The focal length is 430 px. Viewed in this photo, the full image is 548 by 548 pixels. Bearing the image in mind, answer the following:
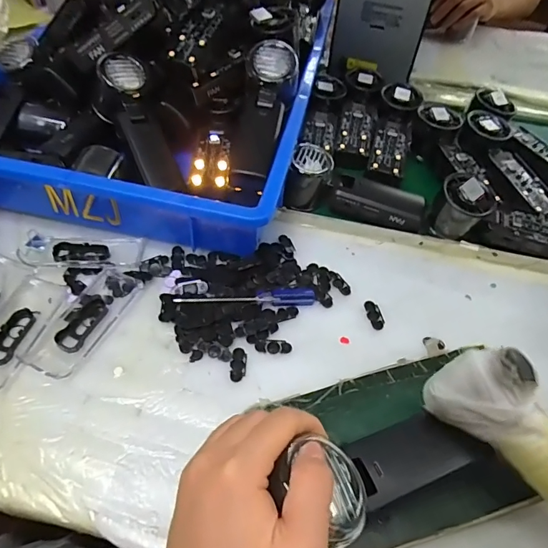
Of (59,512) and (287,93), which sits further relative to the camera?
(287,93)

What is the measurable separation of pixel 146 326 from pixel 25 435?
116mm

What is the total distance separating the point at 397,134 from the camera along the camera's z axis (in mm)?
549

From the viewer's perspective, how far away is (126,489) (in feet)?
0.943

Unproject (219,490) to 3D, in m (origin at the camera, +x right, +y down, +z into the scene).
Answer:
(-0.025, 0.097, 0.194)

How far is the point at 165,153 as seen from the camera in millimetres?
471

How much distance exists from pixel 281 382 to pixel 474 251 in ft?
0.842

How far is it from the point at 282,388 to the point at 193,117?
1.115 ft

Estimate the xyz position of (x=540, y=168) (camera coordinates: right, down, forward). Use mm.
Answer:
(325, -129, 527)

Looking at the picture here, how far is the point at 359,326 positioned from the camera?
381mm

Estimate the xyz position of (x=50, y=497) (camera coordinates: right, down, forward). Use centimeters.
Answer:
(-14.7, 14.7, 28.3)

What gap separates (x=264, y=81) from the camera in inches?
18.37

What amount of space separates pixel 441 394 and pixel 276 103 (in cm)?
34.2

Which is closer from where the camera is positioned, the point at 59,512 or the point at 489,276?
the point at 59,512

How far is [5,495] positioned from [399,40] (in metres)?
0.691

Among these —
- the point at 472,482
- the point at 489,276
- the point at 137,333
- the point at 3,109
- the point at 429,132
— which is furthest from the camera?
the point at 429,132

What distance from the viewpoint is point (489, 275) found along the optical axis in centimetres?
42.6

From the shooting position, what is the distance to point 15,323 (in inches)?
14.28

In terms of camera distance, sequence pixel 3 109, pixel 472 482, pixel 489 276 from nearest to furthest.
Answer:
pixel 472 482 → pixel 489 276 → pixel 3 109

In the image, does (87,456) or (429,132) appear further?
(429,132)

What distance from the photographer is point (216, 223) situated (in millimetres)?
388

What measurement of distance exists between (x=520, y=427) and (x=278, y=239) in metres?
0.273

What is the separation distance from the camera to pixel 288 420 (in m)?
0.222
